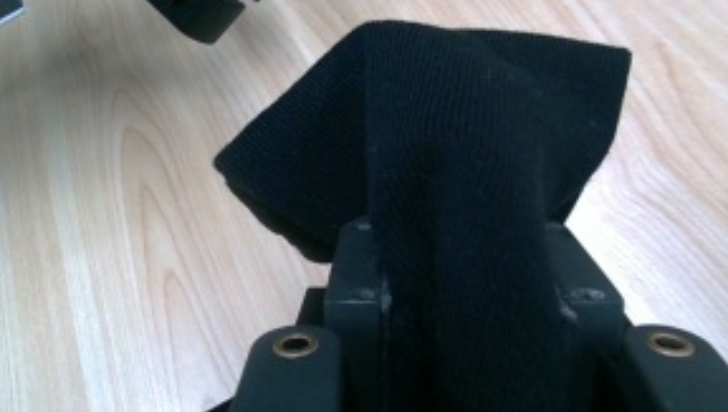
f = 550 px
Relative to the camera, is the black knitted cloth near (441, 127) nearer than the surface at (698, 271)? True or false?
True
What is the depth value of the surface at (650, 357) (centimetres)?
Roughly 6 centimetres.
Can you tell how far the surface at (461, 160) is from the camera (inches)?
The camera is 3 inches from the surface at (461, 160).
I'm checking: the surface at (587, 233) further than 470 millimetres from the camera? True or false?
False
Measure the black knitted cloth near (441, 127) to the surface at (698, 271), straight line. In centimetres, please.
About 14 centimetres, straight-line.
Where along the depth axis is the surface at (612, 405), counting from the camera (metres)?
The surface at (612, 405) sits about 0.07 metres away.
